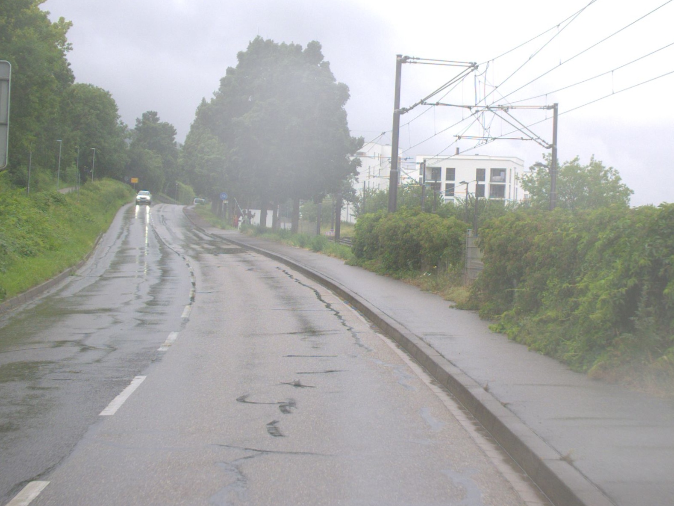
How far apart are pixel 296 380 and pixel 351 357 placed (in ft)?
8.72

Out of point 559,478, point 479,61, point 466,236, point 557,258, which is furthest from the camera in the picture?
point 479,61

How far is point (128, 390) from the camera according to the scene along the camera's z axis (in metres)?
13.8

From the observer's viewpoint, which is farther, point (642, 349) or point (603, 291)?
point (603, 291)

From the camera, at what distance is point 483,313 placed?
22990 mm

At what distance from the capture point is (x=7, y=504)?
8205 mm

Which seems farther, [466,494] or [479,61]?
[479,61]

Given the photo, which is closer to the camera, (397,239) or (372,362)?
(372,362)

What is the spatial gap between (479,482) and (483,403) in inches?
126

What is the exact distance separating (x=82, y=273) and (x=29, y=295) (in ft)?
38.4

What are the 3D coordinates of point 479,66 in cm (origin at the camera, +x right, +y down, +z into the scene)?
(468, -608, 4810)

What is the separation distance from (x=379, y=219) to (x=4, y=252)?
55.2 ft

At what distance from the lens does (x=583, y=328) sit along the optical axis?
52.7 feet

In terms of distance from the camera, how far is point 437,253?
106 feet

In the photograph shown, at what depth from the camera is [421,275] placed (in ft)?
111

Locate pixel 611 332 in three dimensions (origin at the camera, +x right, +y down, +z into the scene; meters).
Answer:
(2.68, 0.77, 14.29)

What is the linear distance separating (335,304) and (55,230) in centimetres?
1644

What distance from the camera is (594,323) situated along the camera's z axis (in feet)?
50.1

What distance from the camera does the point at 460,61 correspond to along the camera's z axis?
49.0 metres

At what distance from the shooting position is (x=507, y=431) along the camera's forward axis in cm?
1053

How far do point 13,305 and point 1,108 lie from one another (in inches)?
385

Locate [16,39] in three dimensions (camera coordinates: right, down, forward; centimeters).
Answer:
(-1657, -1092, 7554)

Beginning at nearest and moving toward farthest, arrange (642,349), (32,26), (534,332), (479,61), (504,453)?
(504,453) < (642,349) < (534,332) < (479,61) < (32,26)
